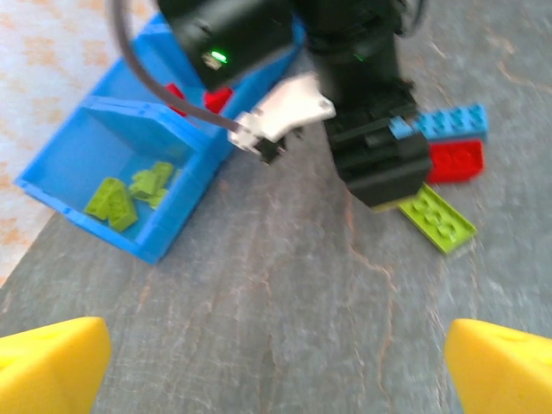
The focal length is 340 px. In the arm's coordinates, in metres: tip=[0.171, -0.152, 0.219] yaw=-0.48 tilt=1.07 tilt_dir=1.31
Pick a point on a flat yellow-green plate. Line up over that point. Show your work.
Flat yellow-green plate: at (437, 221)
Where the gripper would land: (386, 392)
Gap right in the picture ≈ 0.069 m
Gap up in the picture ≈ 0.129 m
Picture right, in the arm's axes = (cos(yaw), sin(yaw)) = (cos(-0.48), sin(-0.48)) = (0.887, -0.462)
Picture up, in the arm's axes = (-sin(yaw), cos(yaw)) = (0.462, 0.887)
Move = gap right · picture right + gap up · picture up = 0.069 · (0.887, -0.462) + 0.129 · (0.462, 0.887) = (0.121, 0.083) m
Goal = tip + move = (0.171, -0.152) + (0.121, 0.083) = (0.292, -0.069) m
Distance to move = √(0.121² + 0.083²) = 0.147 m
Lined up to begin with (within 0.02 m)? 0.147 ≥ 0.02, so no
